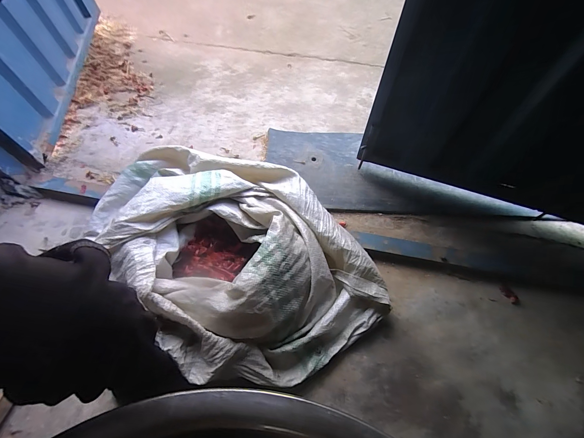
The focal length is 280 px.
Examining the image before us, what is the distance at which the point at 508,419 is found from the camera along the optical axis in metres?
0.561

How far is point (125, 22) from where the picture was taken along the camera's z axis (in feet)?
4.321

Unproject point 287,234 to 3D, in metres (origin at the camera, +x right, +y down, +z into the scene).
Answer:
(-0.008, 0.031, 0.556)

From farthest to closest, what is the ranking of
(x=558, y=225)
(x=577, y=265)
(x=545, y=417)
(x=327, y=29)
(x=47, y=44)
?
1. (x=327, y=29)
2. (x=47, y=44)
3. (x=558, y=225)
4. (x=577, y=265)
5. (x=545, y=417)

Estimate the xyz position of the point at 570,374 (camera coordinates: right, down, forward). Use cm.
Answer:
(59.9, 33.4, 59.6)

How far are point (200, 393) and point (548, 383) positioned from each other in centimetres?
73.5

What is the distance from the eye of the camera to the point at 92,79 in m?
1.079

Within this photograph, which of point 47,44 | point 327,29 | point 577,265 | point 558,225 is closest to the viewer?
point 577,265

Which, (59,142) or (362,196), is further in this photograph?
(59,142)

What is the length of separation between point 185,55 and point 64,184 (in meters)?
0.777

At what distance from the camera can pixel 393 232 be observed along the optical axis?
768mm

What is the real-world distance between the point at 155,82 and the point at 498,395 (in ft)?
4.684

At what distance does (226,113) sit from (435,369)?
3.241ft

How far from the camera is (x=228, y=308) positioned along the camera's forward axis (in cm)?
50.2

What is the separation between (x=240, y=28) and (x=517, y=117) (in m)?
1.201

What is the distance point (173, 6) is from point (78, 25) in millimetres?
524

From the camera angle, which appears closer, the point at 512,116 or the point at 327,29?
the point at 512,116

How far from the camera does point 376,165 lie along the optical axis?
0.864m

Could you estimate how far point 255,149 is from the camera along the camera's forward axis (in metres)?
0.922

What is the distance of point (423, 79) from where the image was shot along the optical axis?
63.9cm

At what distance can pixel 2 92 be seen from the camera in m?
0.727

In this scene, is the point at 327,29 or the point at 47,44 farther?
the point at 327,29

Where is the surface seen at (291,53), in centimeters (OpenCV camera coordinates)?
(-0.3, -74.5, 124.6)
